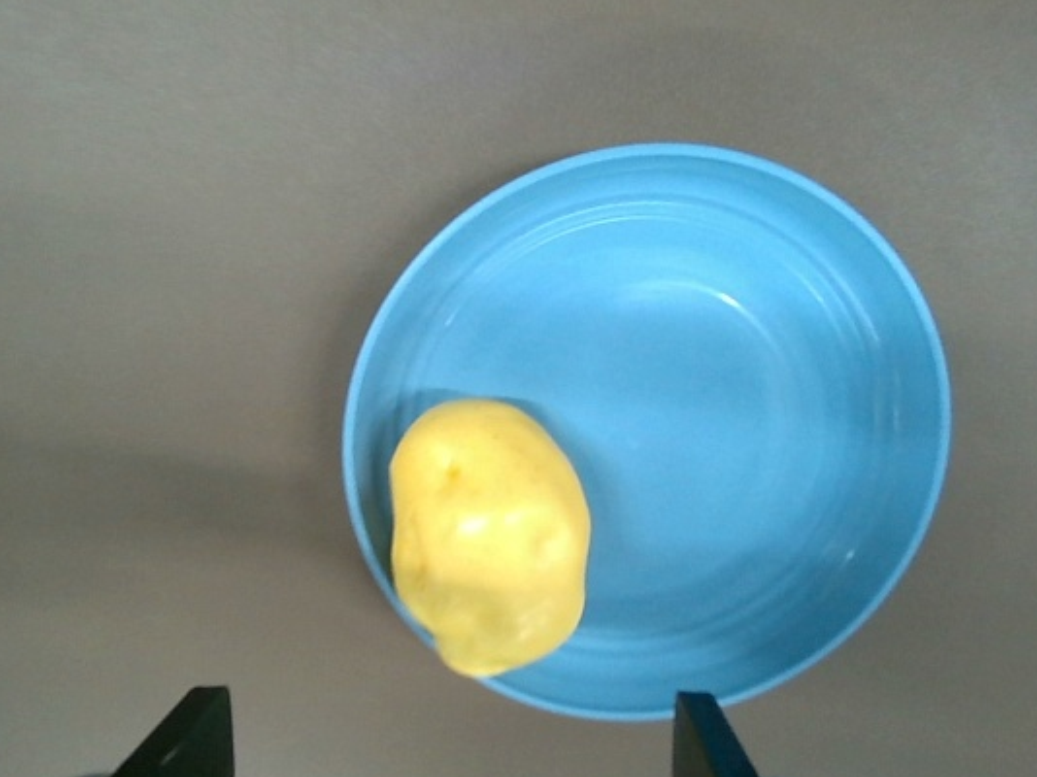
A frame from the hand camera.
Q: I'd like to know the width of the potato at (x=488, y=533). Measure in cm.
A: Best guess: 6 cm.
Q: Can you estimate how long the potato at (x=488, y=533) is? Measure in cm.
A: About 9 cm.
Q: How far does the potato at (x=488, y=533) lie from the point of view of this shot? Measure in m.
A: That's 0.22 m.
